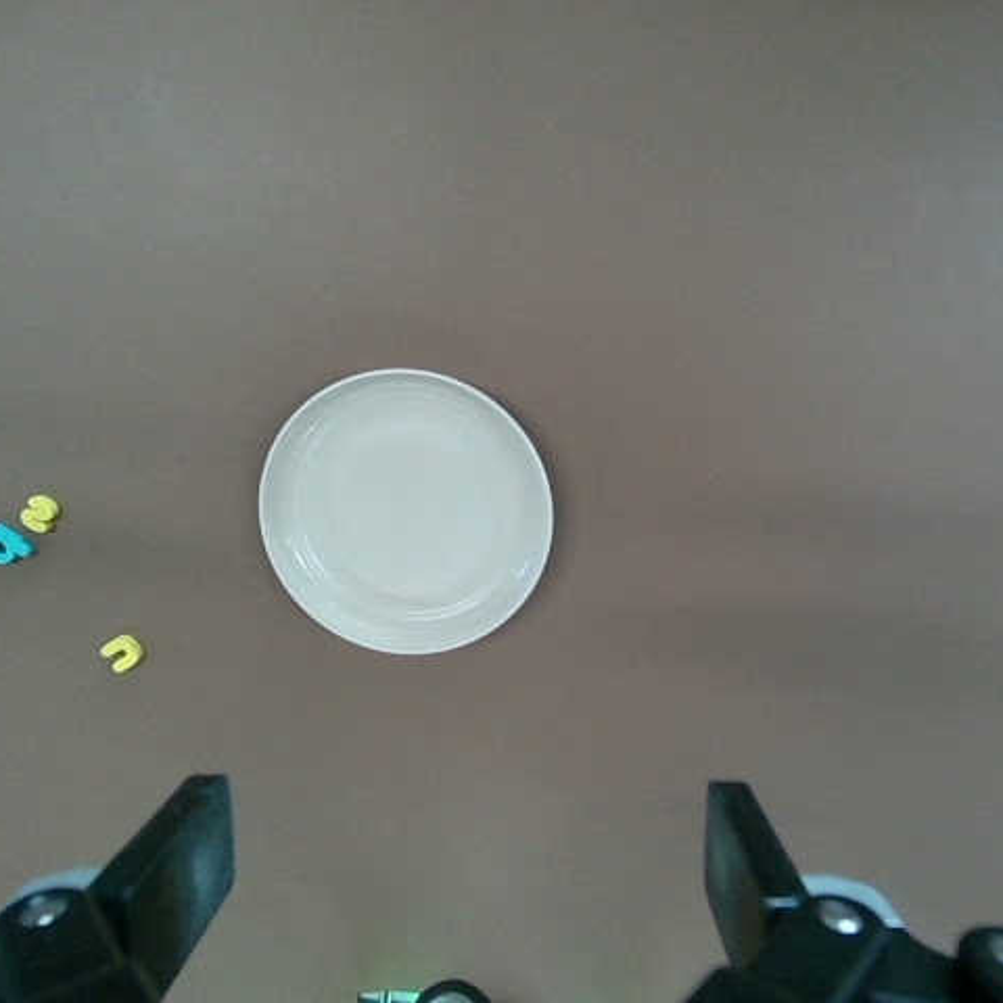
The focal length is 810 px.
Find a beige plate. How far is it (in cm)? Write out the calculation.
Position in the image: (406, 512)
Edges: (260, 512), (554, 512)
Apparent size = 554 - 260 = 294 px
Physical size ≈ 20.0 cm
Distance = focal length · physical size / apparent size = 810 · 20.0 / 294 = 55.1 cm
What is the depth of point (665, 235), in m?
0.517
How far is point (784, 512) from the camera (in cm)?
56.0
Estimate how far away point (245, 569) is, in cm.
58.5
